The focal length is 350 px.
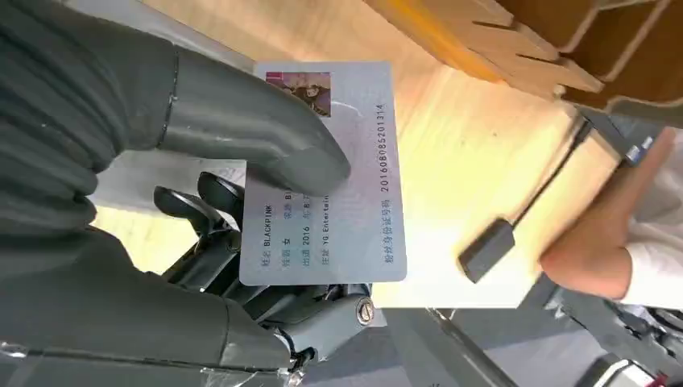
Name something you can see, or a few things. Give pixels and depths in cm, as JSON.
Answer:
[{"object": "card", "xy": [361, 193], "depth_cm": 12.7}]

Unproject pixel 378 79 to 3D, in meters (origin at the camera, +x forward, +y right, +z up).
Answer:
(0.139, 0.014, 0.047)

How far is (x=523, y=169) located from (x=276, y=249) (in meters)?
0.354

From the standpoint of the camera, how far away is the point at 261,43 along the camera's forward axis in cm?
18.9

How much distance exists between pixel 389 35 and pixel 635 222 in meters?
0.515

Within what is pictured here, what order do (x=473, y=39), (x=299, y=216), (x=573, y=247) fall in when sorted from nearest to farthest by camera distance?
(x=299, y=216) < (x=473, y=39) < (x=573, y=247)

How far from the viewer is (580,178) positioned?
47.8 cm

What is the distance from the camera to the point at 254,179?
5.06 inches

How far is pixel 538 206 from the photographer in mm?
448

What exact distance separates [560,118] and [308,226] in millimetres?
374

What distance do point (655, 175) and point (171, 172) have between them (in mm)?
658

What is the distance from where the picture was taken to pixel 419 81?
10.12 inches

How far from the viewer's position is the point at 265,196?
12.6 centimetres

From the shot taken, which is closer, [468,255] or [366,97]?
[366,97]

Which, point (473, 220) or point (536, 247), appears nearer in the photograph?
point (473, 220)

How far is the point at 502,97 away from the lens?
1.033 ft

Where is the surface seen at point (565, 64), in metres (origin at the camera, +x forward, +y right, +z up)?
(0.139, 0.090, 0.053)

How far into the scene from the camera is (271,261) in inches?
4.74
